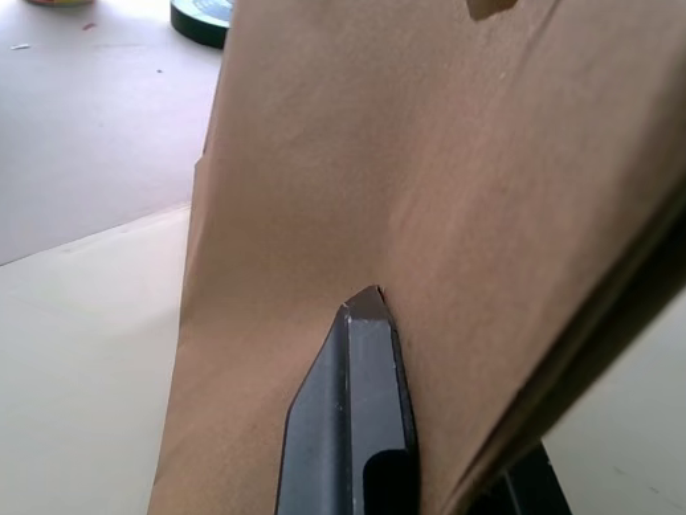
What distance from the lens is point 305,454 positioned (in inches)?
2.43

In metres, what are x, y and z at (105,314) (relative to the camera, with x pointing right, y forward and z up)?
(-0.080, 0.176, -0.019)

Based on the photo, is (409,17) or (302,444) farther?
(409,17)

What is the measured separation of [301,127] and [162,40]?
1.036 ft

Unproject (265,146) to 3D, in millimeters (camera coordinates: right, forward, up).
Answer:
(-19, 132, 28)

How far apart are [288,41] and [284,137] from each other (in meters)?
0.025

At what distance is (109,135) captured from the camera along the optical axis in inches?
10.71

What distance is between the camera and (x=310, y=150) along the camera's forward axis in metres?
0.123

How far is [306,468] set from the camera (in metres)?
0.061

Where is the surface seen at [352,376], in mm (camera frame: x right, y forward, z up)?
(1, 66, -15)

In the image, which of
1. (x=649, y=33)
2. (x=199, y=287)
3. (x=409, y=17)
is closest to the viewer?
(x=649, y=33)

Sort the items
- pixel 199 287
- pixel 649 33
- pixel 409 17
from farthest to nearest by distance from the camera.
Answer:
pixel 199 287, pixel 409 17, pixel 649 33

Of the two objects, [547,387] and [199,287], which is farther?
[199,287]

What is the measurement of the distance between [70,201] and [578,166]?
21.8 cm

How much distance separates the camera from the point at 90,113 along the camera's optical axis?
0.289m

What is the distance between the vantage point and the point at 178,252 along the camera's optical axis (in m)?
0.210

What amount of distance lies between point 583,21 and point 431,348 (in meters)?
0.047

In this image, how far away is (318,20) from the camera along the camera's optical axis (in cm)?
12.6

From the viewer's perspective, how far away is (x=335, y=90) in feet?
0.393

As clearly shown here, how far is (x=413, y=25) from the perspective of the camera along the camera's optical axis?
10.4cm

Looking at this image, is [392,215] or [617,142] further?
[392,215]

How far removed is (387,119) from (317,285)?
4.0 centimetres

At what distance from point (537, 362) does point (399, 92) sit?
6.5cm
